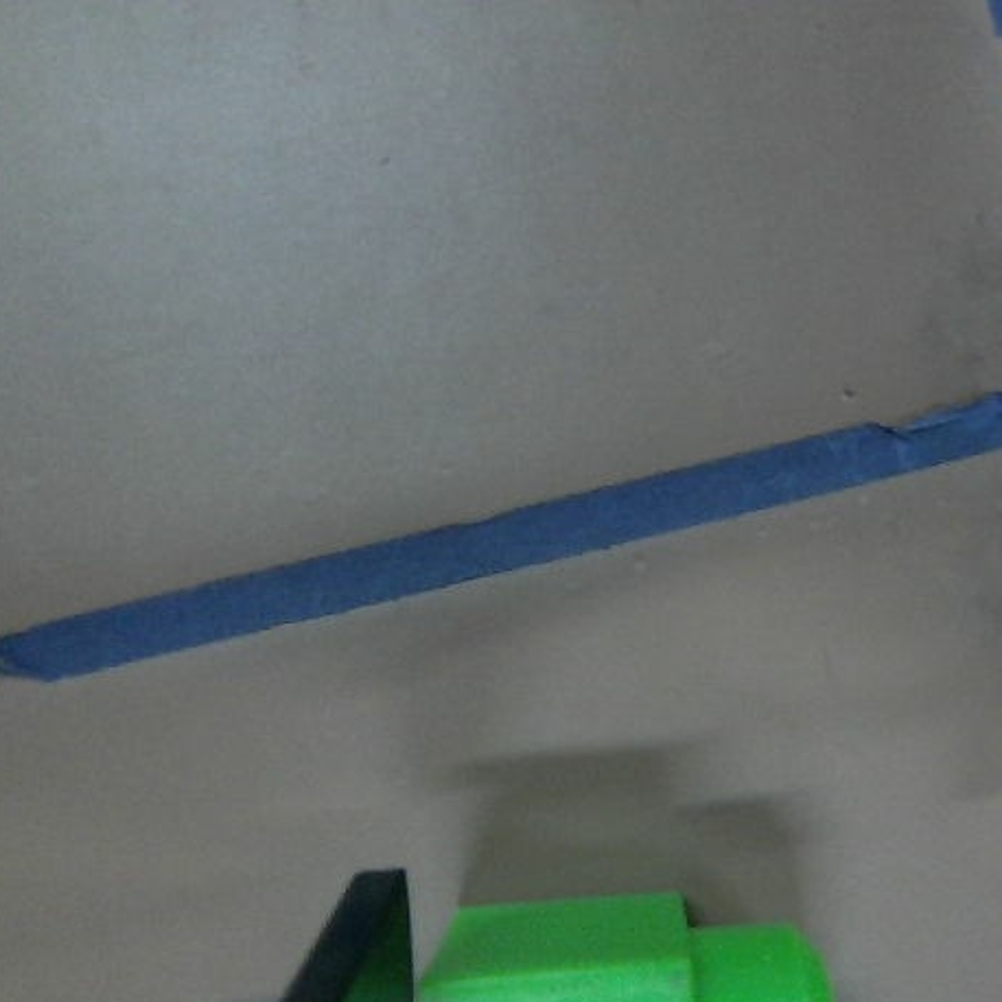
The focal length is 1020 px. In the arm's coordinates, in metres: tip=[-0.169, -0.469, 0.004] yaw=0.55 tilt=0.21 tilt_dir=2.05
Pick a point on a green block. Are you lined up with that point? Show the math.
Green block: pixel (602, 972)
Spot straight below the gripper: (707, 872)
Error right in the image ≈ -0.017 m
Error up in the image ≈ -0.006 m
Image right, in the arm's axes = (cos(yaw), sin(yaw)) = (cos(0.55), sin(0.55)) = (0.853, 0.523)
Image up, in the arm's axes = (-sin(yaw), cos(yaw)) = (-0.523, 0.853)
Move = error right · image right + error up · image up = -0.017 · (0.853, 0.523) + (-0.006) · (-0.523, 0.853) = (-0.011, -0.014) m
New position = tip + move = (-0.169, -0.469) + (-0.011, -0.014) = (-0.180, -0.483) m
Distance to move = √((-0.011)² + (-0.014)²) = 0.018 m
Lined up (within 0.02 m)? 0.018 < 0.02, so yes
